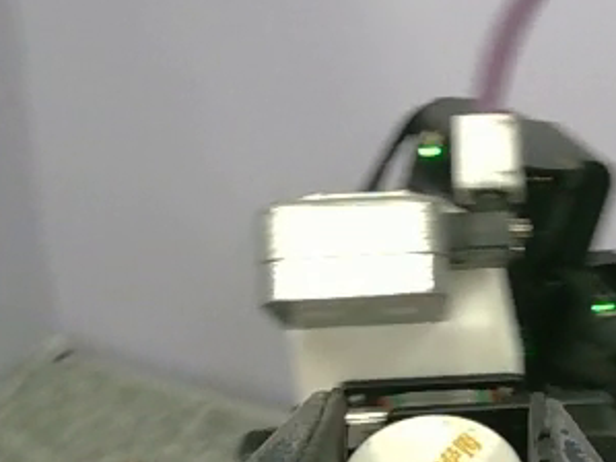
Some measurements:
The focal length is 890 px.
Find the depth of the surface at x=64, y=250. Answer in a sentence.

The camera is separated from the surface at x=64, y=250 by 105.3 cm.

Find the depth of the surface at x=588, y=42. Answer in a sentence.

The camera is separated from the surface at x=588, y=42 by 73.2 cm.

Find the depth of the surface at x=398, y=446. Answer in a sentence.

The camera is separated from the surface at x=398, y=446 by 11.3 cm.

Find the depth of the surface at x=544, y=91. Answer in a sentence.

The camera is separated from the surface at x=544, y=91 by 76.4 cm.

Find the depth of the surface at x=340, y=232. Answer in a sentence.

The camera is separated from the surface at x=340, y=232 by 19.9 cm.

